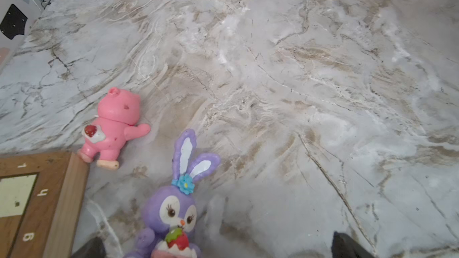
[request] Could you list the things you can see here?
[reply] There is a pink bear figurine, a purple rabbit figurine, part of a brown wooden-looking object and a dark object in the top corner, all on a marbled surface.
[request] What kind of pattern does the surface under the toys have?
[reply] Marble-like grey and brown veining
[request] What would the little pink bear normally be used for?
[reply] It is normally used as a toy or a decorative figurine.
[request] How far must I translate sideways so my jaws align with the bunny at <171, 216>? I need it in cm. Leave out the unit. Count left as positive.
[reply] 3.1
